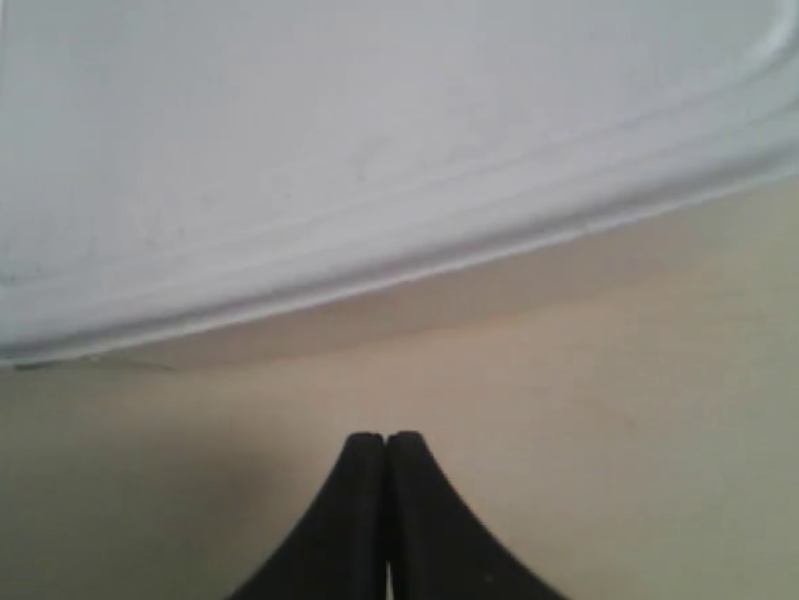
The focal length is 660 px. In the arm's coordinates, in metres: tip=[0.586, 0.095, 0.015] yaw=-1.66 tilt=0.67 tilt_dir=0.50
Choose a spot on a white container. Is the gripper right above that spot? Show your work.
White container: at (354, 135)
Where the gripper would land: (463, 468)
Error right in the picture ≈ -0.005 m
Error up in the picture ≈ 0.066 m
Picture right, in the arm's axes = (cos(yaw), sin(yaw)) = (cos(-1.66), sin(-1.66)) = (-0.089, -0.996)
Picture up, in the arm's axes = (-sin(yaw), cos(yaw)) = (0.996, -0.089)
Move = error right * picture right + error up * picture up = -0.005 * (-0.089, -0.996) + 0.066 * (0.996, -0.089) = (0.066, -0.001) m
New position = tip + move = (0.586, 0.095) + (0.066, -0.001) = (0.652, 0.094) m
Distance to move = sqrt(0.066^2 + (-0.001)^2) = 0.066 m
Lined up (within 0.02 m)? 0.066 >= 0.02, so no
